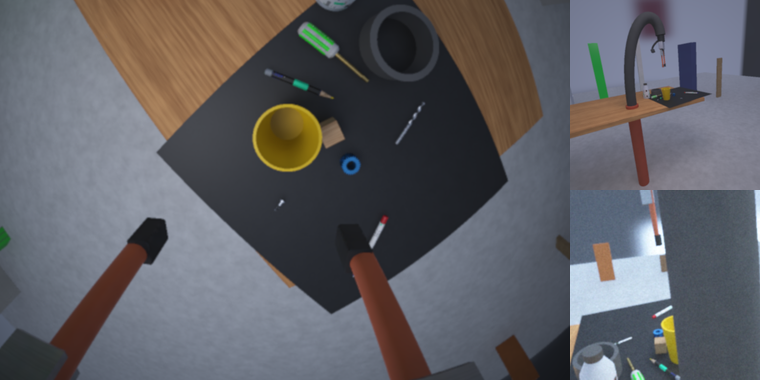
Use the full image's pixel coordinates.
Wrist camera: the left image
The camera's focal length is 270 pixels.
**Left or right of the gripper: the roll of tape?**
Right.

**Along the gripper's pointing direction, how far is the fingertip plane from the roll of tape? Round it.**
~9 inches.

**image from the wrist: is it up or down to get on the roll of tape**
Up.

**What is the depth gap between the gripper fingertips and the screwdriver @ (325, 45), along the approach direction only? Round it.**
~9 inches.

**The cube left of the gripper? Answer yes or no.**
No.

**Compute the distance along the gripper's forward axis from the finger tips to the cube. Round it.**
~9 inches.

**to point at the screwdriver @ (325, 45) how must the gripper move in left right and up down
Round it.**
Right: 3 inches and up: 4 inches.

